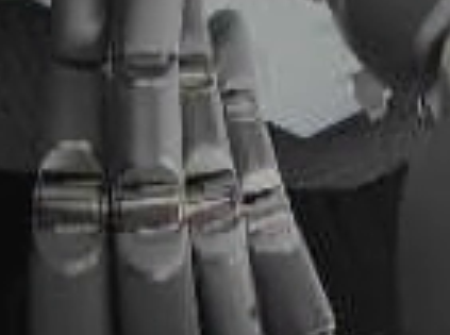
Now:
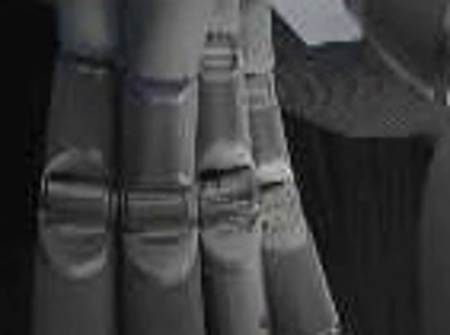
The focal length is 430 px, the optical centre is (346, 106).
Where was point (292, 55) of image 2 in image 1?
[291, 147]
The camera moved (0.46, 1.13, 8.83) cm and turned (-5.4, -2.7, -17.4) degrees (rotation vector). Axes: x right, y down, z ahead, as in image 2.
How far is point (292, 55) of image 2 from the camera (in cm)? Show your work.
Same point in image 1: (291, 147)
Lens distortion: too large to triangulate
Depth by eye ≈ 30.6 cm
